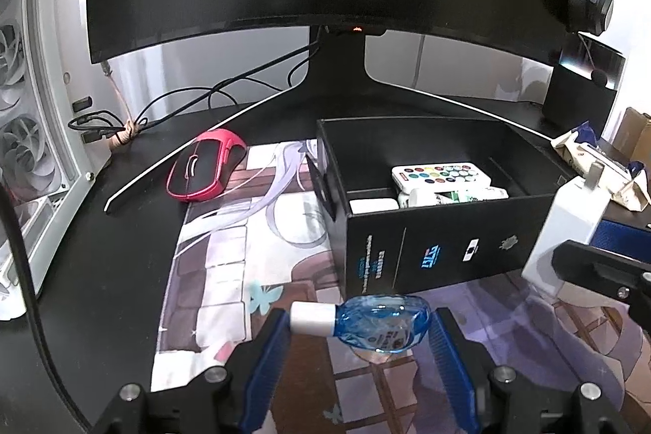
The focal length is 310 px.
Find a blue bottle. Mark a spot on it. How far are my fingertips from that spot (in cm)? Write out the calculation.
Where the fingertips would meet: at (359, 315), depth ≈ 13.1 cm
Blue bottle: at (377, 323), depth ≈ 11.6 cm
Forward = object depth - fingertip depth = 11.6 - 13.1 = -1.5 cm
Right of the fingertips ≈ 0.7 cm
Down from the fingertips ≈ -0.1 cm
Distance = √(forward² + right² + down²) = √((-1.5)² + 0.7² + (-0.1)²) = 1.7 cm
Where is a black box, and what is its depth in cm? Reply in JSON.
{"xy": [400, 251], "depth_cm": 16.3}
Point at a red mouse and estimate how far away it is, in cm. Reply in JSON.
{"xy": [202, 169], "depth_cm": 24.9}
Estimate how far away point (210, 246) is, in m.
0.221
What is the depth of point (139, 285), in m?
0.187
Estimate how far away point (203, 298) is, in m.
0.186
